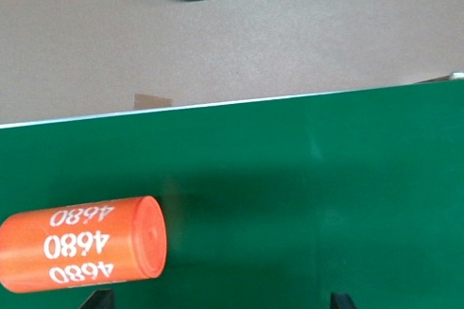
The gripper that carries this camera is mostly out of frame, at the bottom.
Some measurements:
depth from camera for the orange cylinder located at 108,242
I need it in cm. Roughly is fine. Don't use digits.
Seventeen centimetres

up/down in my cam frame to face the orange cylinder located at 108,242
Up

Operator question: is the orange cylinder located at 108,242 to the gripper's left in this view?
Yes

